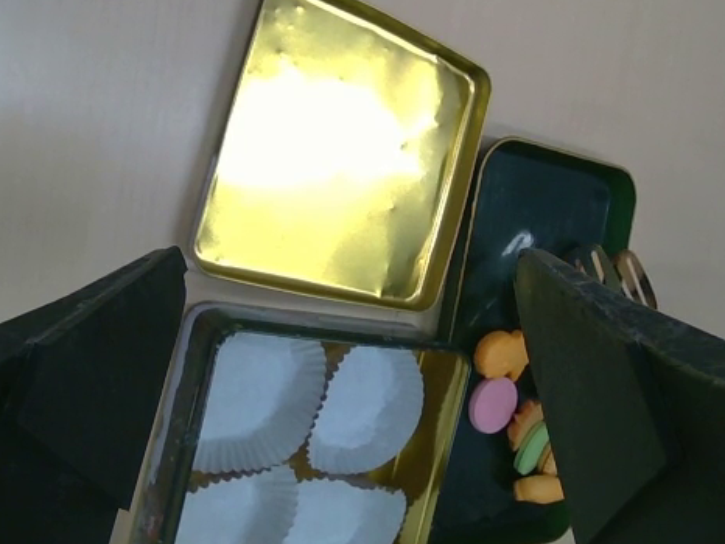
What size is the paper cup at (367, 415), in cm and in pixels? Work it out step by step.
Real size ≈ 8.1 cm
Opposite edges: (348, 473), (391, 349)
Size in the image = sqrt((391 - 348)^2 + (473 - 349)^2) = 131 px
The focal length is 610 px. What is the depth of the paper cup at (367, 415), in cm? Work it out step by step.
Depth = focal length * real size / size in the image = 610 * 8.1 / 131 = 37.7 cm
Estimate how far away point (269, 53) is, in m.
0.344
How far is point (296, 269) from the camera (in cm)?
36.7
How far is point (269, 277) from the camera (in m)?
0.358
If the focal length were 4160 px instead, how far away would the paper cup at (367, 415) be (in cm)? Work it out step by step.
Depth = focal length * real size / size in the image = 4160 * 8.1 / 131 = 257.2 cm
